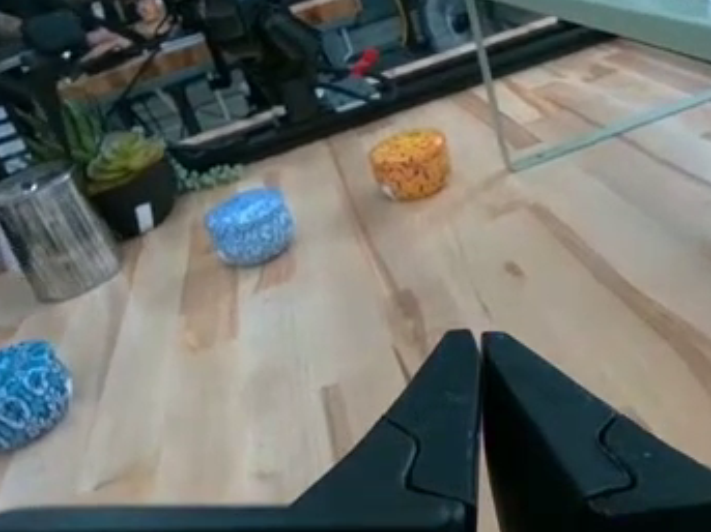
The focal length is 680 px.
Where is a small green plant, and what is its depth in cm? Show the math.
Pixel: (131, 152)
Endpoints: (88, 173), (155, 140)
Apparent size = sqrt((155 - 88)^2 + (173 - 140)^2) = 75 px
Actual size ≈ 6.5 cm
Depth = focal length * actual size / apparent size = 680 * 6.5 / 75 = 58.9 cm
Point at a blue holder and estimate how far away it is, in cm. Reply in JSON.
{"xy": [7, 398], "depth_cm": 36.3}
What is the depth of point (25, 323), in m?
0.52
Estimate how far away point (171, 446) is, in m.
0.35
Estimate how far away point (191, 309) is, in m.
0.47
